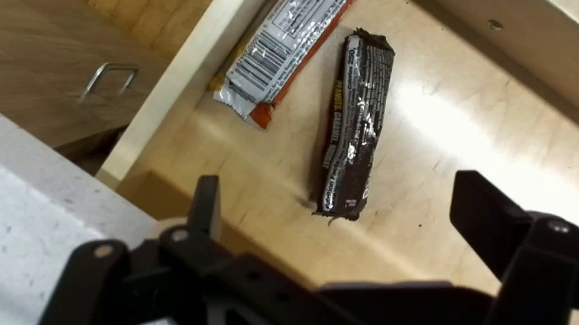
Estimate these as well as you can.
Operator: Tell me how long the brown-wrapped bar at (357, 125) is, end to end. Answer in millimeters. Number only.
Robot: 120
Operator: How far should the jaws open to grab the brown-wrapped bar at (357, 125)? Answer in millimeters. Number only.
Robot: 35
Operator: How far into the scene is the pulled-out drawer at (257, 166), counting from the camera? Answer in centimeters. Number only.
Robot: 30.8
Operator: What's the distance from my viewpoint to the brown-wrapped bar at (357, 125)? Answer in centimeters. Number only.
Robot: 27.1
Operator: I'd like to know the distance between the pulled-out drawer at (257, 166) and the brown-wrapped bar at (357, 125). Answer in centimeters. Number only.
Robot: 7.8
